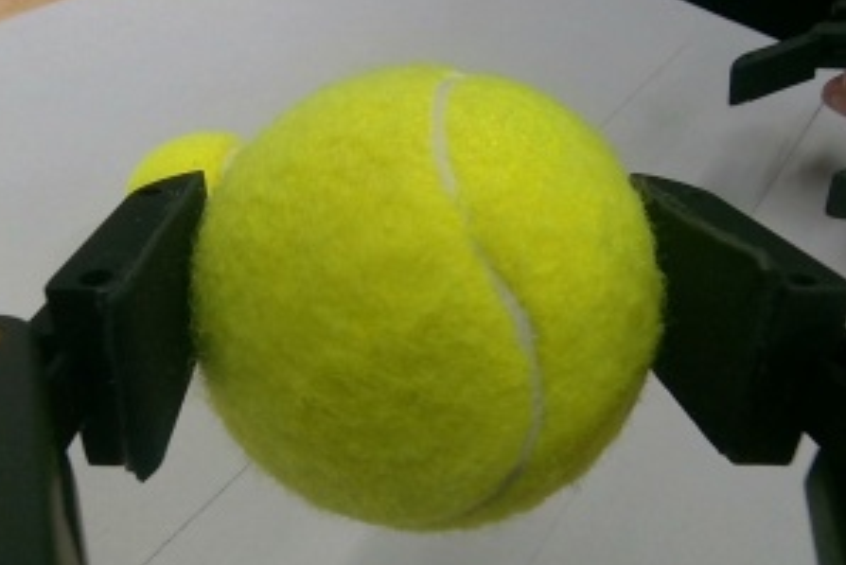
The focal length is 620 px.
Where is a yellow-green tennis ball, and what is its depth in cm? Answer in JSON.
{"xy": [427, 279], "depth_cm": 7.4}
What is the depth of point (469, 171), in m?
0.08
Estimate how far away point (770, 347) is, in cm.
7.8
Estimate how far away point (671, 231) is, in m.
0.10
